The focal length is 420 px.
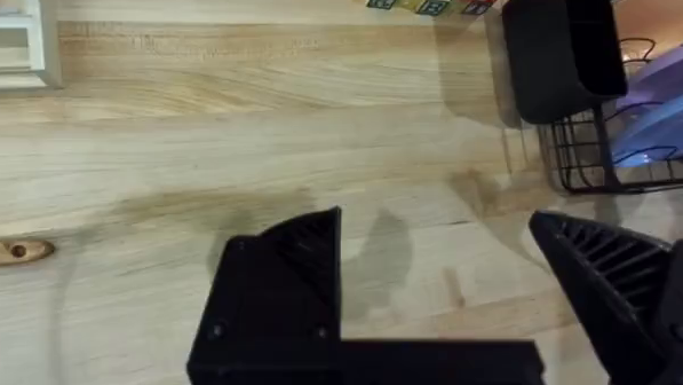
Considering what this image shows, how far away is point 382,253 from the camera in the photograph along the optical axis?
427 mm

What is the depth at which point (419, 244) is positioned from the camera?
44.0cm

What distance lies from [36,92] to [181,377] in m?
0.275

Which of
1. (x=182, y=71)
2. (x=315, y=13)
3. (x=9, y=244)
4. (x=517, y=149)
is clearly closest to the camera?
(x=9, y=244)

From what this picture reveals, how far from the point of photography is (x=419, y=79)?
0.472 m

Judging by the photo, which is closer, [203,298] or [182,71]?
[203,298]

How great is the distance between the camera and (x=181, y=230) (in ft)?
1.229

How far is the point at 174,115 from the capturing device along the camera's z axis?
1.277 feet

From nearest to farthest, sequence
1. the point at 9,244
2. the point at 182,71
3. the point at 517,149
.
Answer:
the point at 9,244 < the point at 182,71 < the point at 517,149

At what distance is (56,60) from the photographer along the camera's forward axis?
35.9cm

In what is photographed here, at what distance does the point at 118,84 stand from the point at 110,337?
0.726 ft

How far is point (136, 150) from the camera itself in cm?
37.5

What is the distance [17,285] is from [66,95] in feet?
0.537

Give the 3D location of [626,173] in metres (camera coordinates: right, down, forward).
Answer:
(0.368, -0.024, 0.535)

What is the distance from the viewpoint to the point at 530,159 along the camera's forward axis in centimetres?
49.9

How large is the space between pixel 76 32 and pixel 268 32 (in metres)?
0.173

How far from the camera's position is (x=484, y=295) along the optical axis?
1.489 feet

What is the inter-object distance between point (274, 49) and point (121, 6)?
14.4 centimetres

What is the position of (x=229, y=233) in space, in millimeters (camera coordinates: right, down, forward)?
(-104, 38, 386)

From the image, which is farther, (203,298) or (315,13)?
(315,13)

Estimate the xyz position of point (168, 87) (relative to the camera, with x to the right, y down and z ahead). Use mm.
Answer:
(-162, -98, 392)

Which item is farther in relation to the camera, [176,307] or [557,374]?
[557,374]

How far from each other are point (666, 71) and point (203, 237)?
1.644ft
